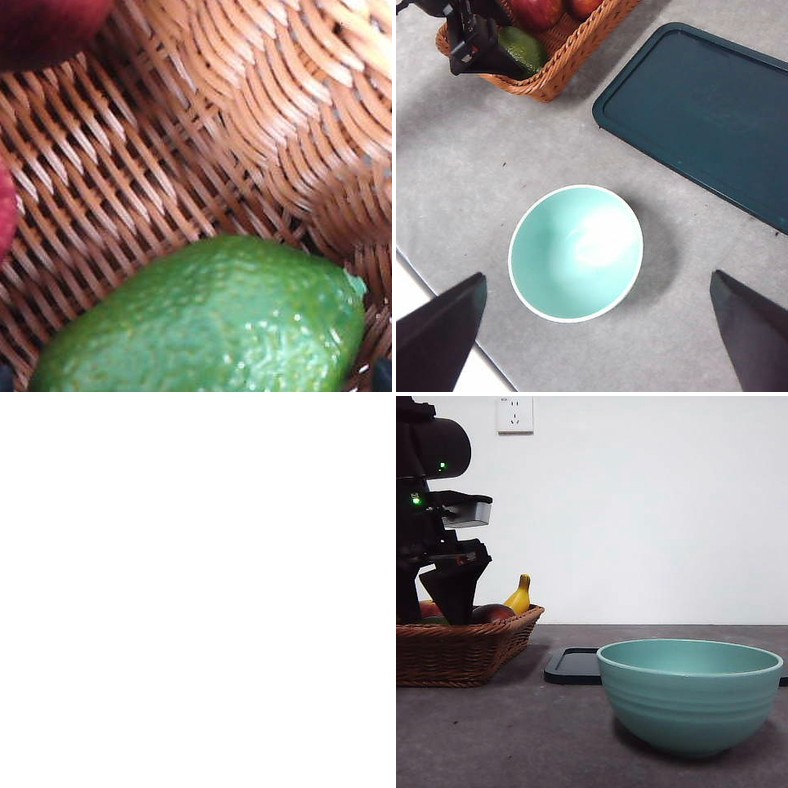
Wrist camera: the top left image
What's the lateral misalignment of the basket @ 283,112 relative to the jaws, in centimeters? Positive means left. -2.1
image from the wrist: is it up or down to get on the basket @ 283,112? up
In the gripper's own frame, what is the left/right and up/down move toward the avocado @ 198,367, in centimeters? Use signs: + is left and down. 0.0, -0.6
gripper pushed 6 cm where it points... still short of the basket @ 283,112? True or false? false
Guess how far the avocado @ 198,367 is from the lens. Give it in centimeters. 11.5
